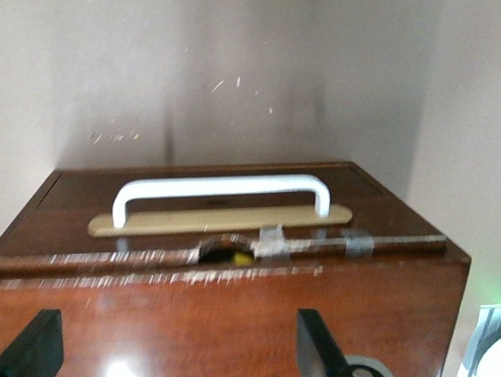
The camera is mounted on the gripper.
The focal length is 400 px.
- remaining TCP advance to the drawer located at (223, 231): 13.0 centimeters
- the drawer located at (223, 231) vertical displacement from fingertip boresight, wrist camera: 0.9 centimeters up
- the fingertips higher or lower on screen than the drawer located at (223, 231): lower
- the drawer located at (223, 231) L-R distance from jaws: 2.3 centimeters to the right
